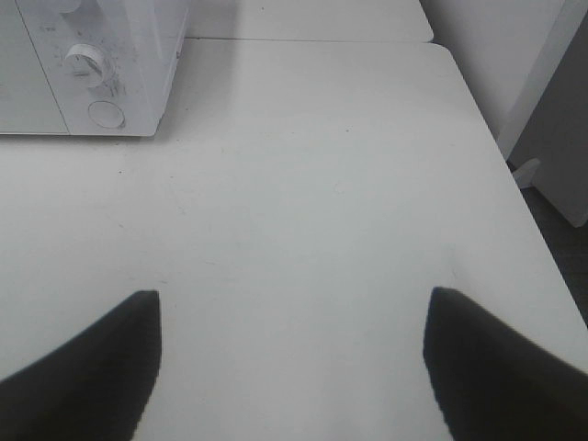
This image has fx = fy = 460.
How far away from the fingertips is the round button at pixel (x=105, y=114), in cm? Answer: My estimate: 43.6 cm.
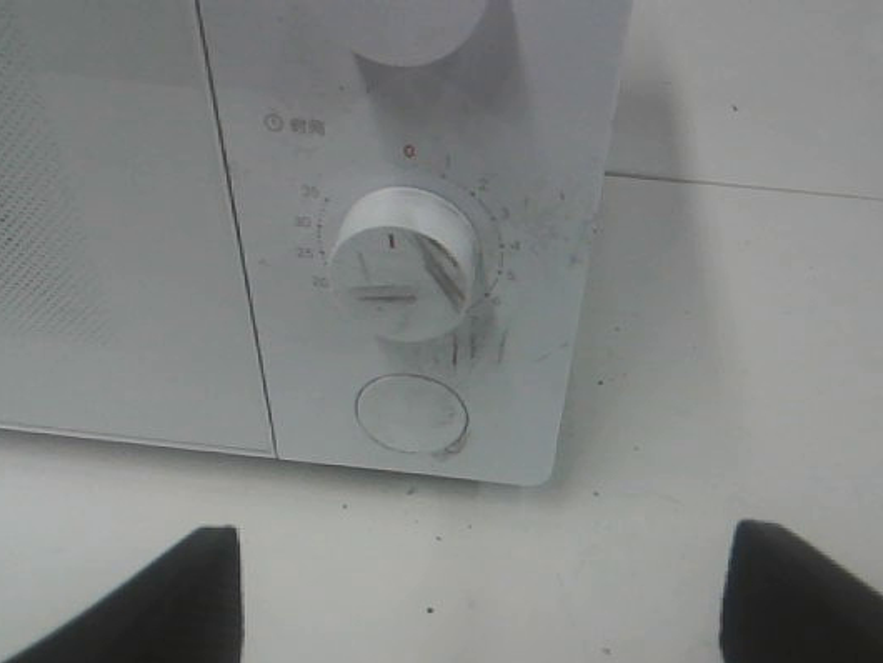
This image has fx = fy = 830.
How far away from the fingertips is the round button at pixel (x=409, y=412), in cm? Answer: My estimate: 14.3 cm.
